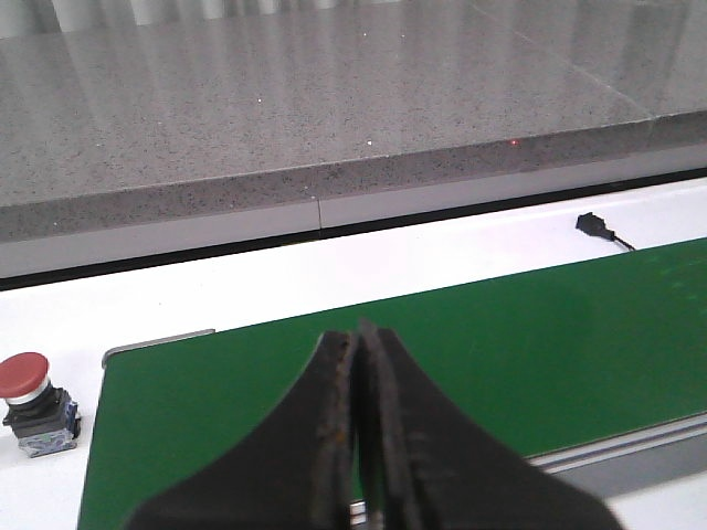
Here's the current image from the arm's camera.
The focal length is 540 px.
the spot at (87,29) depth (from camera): 40 inches
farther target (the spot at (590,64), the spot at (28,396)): the spot at (590,64)
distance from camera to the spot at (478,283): 17 inches
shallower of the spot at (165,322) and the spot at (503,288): the spot at (503,288)
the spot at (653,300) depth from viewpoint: 16 inches
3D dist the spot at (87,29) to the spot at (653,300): 41 inches
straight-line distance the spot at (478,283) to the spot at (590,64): 18 inches
